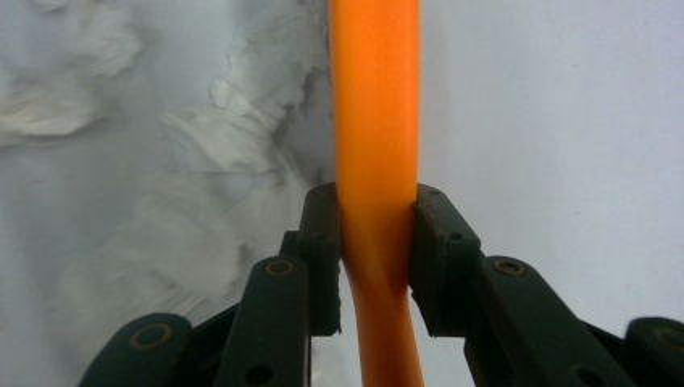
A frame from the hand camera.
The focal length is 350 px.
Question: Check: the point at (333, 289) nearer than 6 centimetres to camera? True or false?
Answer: false

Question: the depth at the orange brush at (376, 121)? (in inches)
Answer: roughly 3.3 inches

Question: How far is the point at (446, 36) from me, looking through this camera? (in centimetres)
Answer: roughly 16.6 centimetres

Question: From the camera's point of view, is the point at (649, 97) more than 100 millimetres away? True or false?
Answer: true

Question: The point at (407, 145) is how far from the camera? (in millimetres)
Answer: roughly 88 millimetres

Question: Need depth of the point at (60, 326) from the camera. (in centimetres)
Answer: roughly 13.6 centimetres

